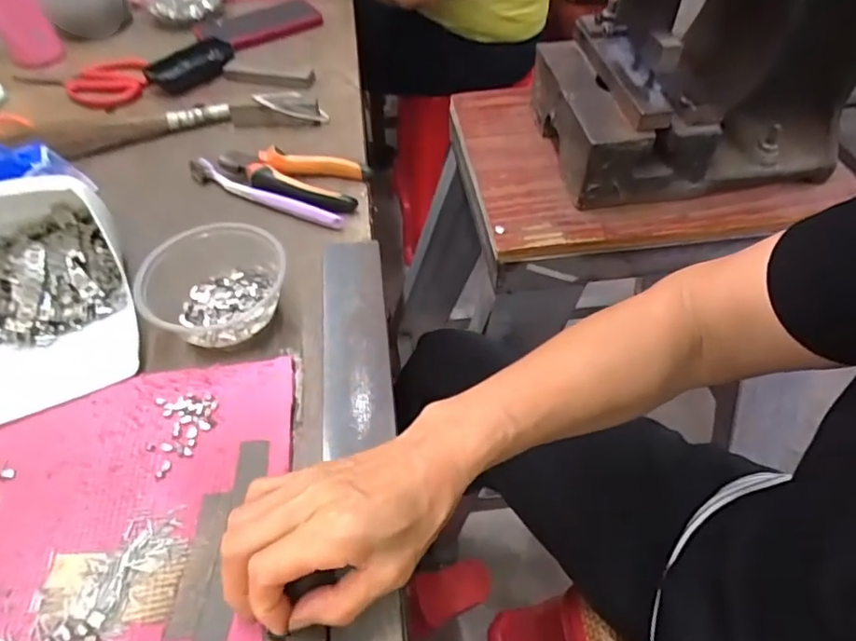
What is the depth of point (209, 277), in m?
0.403
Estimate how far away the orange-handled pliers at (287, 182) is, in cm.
53.7
